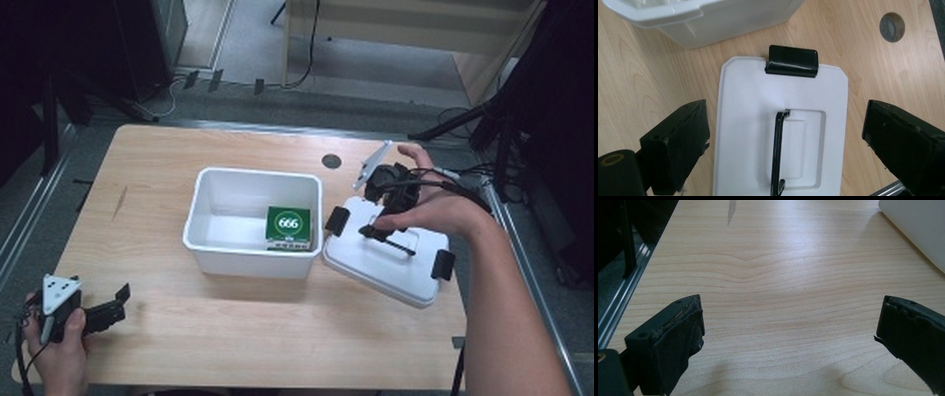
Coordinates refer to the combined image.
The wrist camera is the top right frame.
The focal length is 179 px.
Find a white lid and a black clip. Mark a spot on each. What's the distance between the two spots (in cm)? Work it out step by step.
White lid: pixel (749, 135), depth ≈ 22.6 cm
Black clip: pixel (792, 61), depth ≈ 22.3 cm
Difference across the image ≈ 10.8 cm
Depth difference = 22.6 - 22.3 = 0.3 cm
Distance = √(difference across the image² + depth difference²) = √(10.8² + 0.3²) = 10.8 cm
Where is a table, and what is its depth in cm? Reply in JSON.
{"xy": [642, 81], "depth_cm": 22.6}
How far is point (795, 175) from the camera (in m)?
0.245
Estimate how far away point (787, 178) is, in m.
0.243
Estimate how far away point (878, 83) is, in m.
0.291
